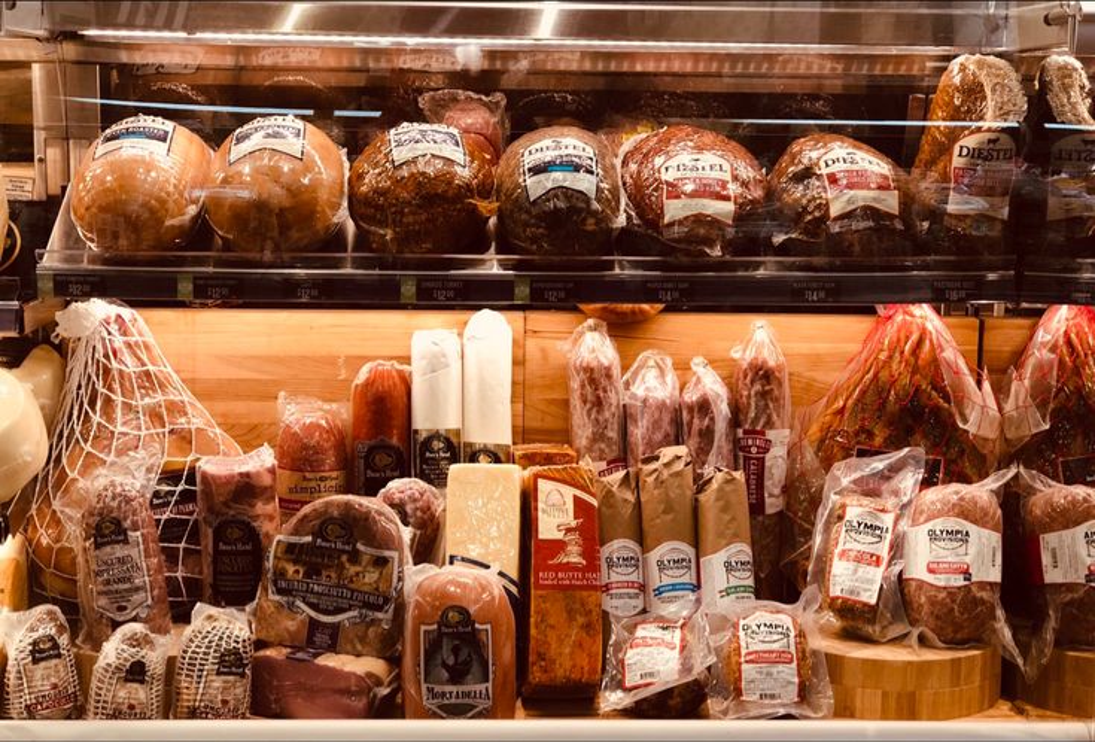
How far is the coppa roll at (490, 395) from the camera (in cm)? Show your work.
Edges: (487, 309), (487, 463)
Real size ≈ 31.5 cm
Apparent size = 463 - 309 = 154 px
Focal length ≈ 1230 px
Depth = focal length × real size / apparent size = 1230 × 31.5 / 154 = 251.6 cm
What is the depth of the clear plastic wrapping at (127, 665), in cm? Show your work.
Edges: (128, 623), (127, 720)
Real size ≈ 15.7 cm
Apparent size = √((128 - 127)² + (720 - 623)²) = 97 px
Depth = focal length × real size / apparent size = 1230 × 15.7 / 97 = 199.1 cm
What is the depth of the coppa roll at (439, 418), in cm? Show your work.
Edges: (436, 329), (436, 487)
Real size ≈ 32.0 cm
Apparent size = 487 - 329 = 158 px
Depth = focal length × real size / apparent size = 1230 × 32.0 / 158 = 249.1 cm
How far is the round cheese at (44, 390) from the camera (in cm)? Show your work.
Edges: (11, 369), (50, 428)
Real size ≈ 14.0 cm
Apparent size = √((50 - 11)² + (428 - 369)²) = 71 px
Depth = focal length × real size / apparent size = 1230 × 14.0 / 71 = 242.5 cm
